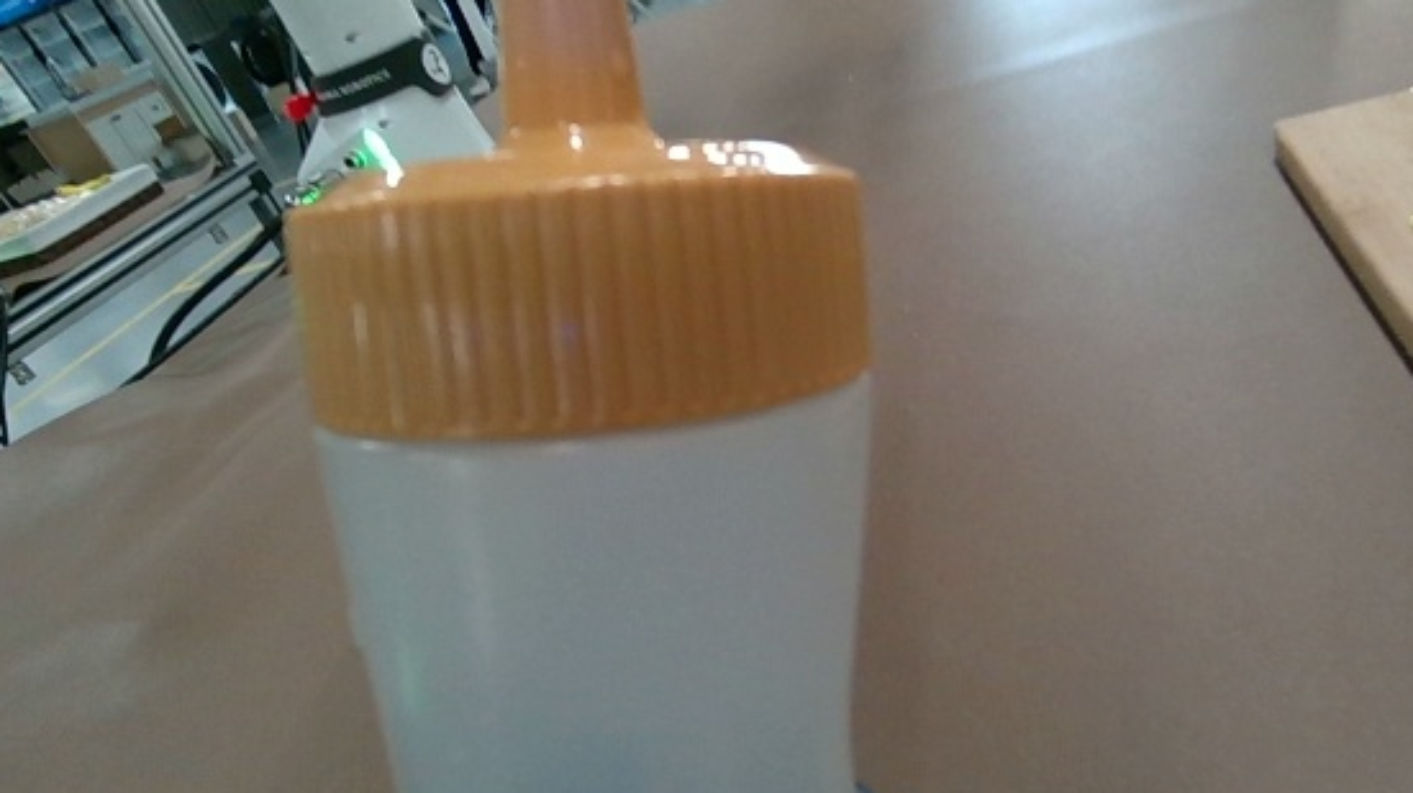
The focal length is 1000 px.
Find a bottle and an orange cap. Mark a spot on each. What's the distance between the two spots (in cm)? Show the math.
Bottle: at (588, 340), depth ~ 7.6 cm
Orange cap: at (588, 278), depth ~ 7.5 cm
Gap in the image plane ~ 0.5 cm
Depth gap = 7.6 - 7.5 = 0.1 cm
Distance = sqrt(gap in the image plane**2 + depth gap**2) = sqrt(0.5**2 + 0.1**2) = 0.5 cm
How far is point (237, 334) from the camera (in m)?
0.82
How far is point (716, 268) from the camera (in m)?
0.08
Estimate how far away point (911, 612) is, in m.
0.32
